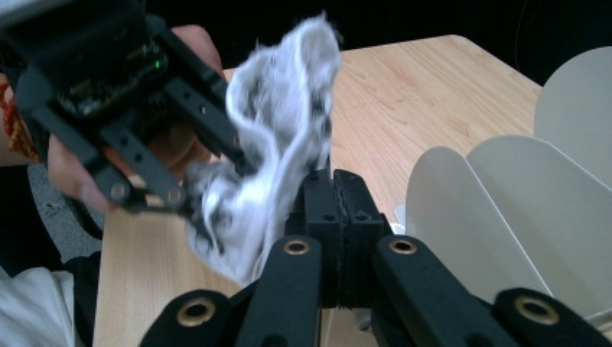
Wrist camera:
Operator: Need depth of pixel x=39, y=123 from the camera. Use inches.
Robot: 4.9 inches
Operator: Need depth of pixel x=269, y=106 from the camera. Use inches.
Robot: 4.6 inches
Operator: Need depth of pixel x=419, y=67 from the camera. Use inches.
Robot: 19.6 inches
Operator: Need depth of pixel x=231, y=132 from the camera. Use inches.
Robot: 5.4 inches
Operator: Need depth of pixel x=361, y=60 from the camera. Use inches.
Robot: 20.0 inches
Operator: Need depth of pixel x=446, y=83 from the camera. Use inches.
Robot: 18.4 inches
